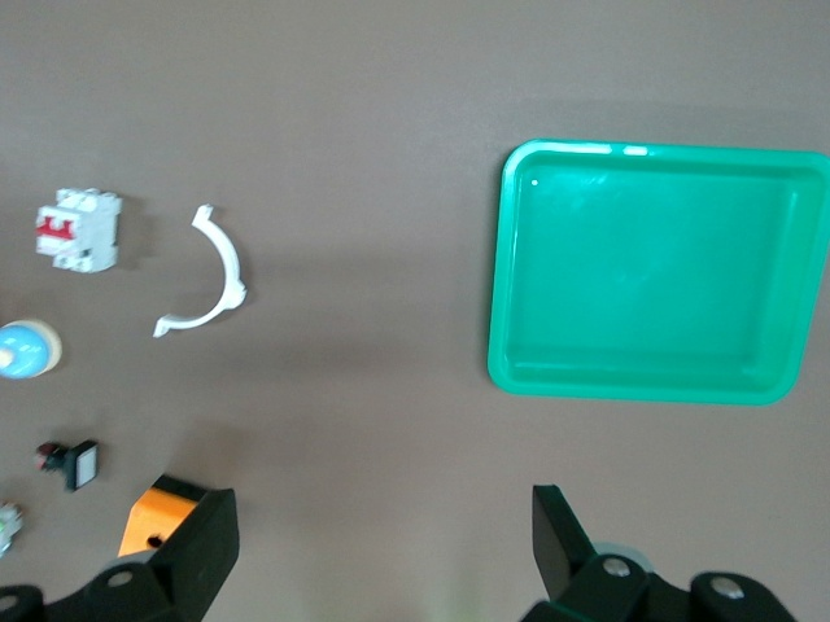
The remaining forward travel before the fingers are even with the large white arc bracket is 37.6 cm.
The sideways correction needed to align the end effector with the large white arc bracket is 17.9 cm left.
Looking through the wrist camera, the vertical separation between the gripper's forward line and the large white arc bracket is 3.9 cm up.
